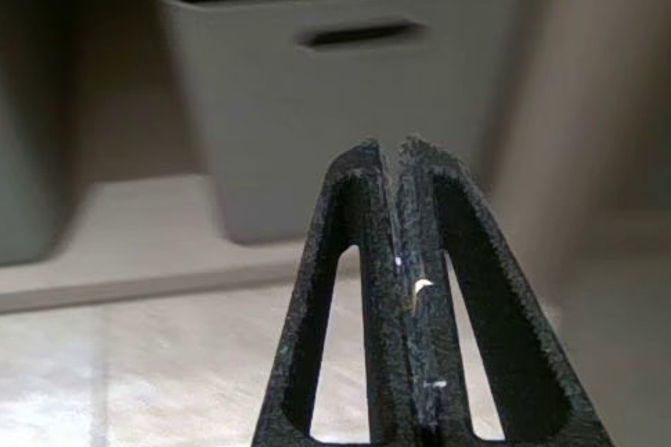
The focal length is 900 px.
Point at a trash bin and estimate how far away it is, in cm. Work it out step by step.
Pixel: (288, 38)
Opposite edges: (177, 70), (512, 41)
Apparent span = √((512 − 177)² + (70 − 41)²) = 336 px
Actual span ≈ 22.5 cm
Distance from the camera = focal length × actual span ÷ apparent span = 900 × 22.5 ÷ 336 = 60.3 cm
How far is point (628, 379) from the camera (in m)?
0.55
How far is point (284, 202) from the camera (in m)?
0.73
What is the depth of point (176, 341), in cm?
77.5
